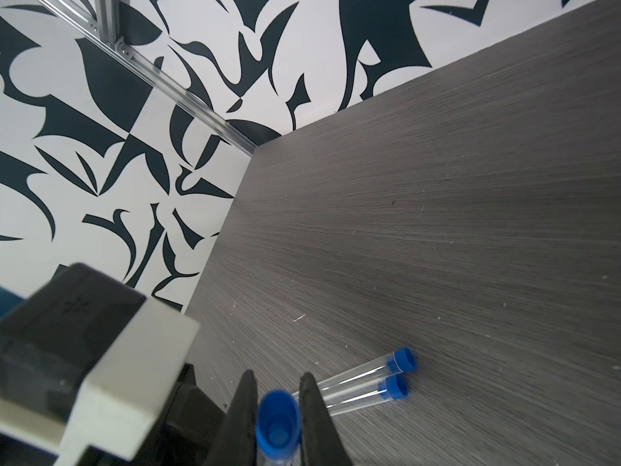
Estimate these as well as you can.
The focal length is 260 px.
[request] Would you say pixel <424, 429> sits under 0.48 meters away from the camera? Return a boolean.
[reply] True
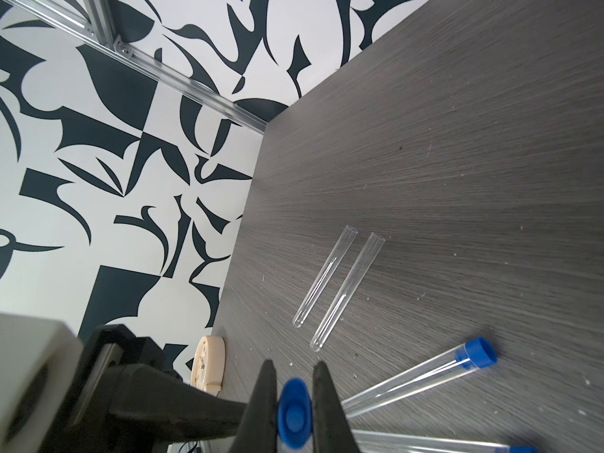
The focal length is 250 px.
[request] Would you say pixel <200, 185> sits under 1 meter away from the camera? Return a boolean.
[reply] True
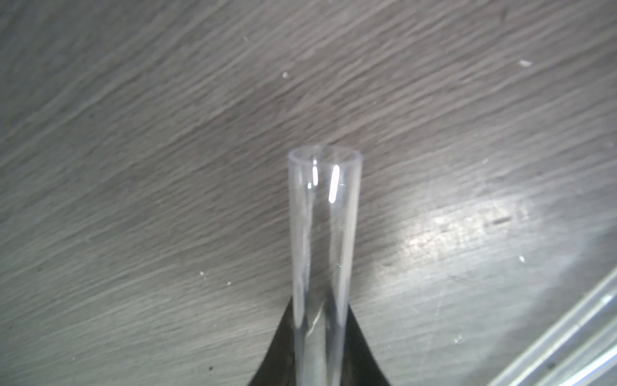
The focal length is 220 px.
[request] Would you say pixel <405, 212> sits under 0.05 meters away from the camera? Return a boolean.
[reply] False
